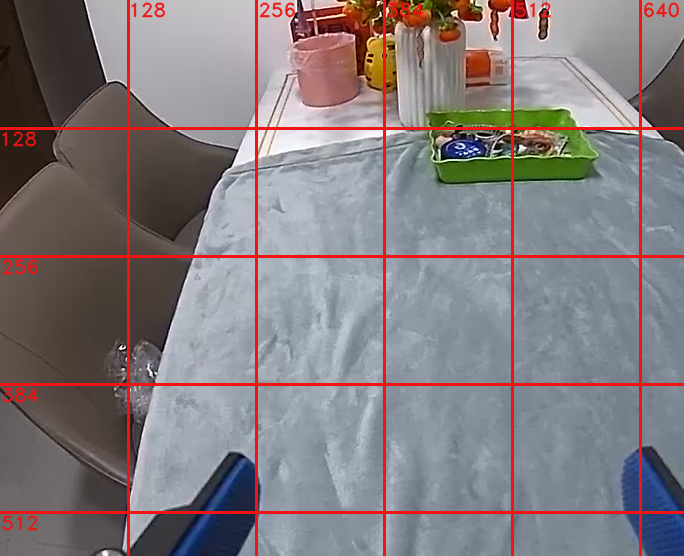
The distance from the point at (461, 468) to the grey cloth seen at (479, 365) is 111 mm.
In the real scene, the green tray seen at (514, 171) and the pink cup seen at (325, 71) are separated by 467 mm, point to point.
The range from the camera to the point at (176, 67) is 1178 mm.
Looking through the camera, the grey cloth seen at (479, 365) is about 470 mm away.
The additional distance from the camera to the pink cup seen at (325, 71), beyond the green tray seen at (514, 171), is 272 mm.
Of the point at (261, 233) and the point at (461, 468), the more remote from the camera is the point at (261, 233).
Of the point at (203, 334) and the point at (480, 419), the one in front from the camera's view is the point at (480, 419).
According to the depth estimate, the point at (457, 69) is 767 mm from the camera.
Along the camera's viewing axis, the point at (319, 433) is 446 mm out.
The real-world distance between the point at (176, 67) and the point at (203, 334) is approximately 901 mm.
